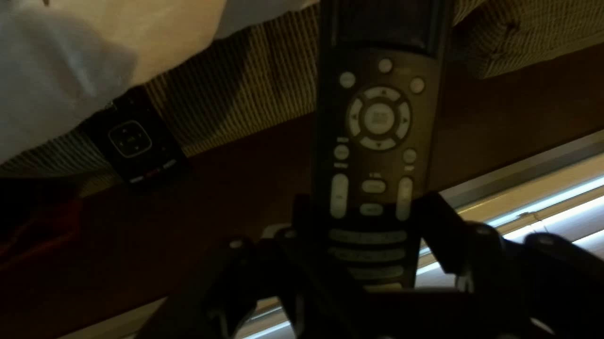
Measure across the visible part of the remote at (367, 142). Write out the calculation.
Real span ~ 4.6 cm
Edges: (315, 140), (430, 146)
Apparent span = sqrt((430 - 315)**2 + (146 - 140)**2) = 115 px
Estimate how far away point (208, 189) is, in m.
0.530
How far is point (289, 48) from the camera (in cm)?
27.8
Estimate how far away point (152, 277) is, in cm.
51.4
